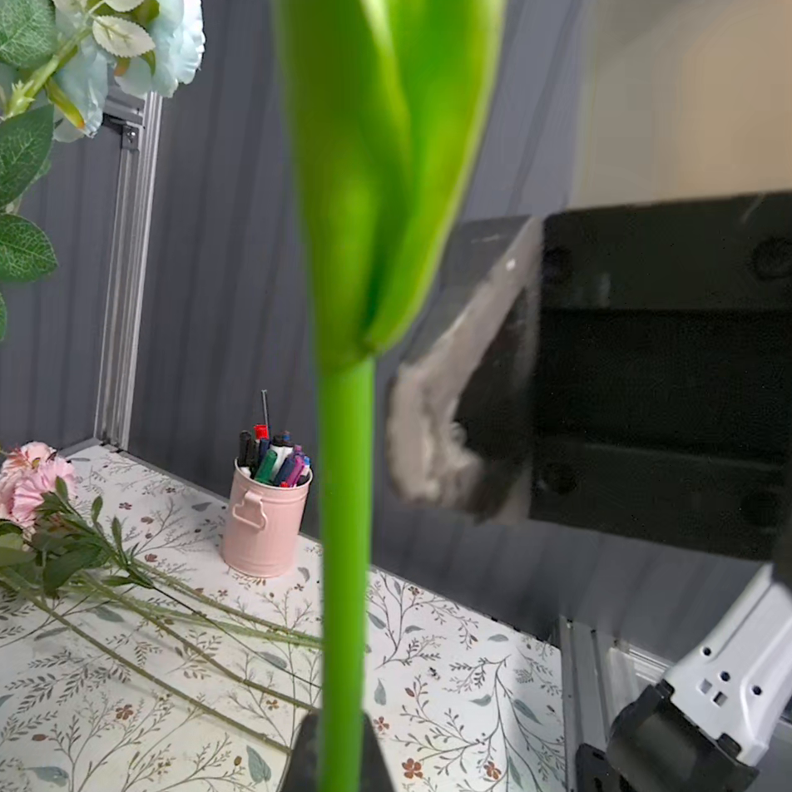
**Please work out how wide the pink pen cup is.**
My estimate is 8.4 cm.

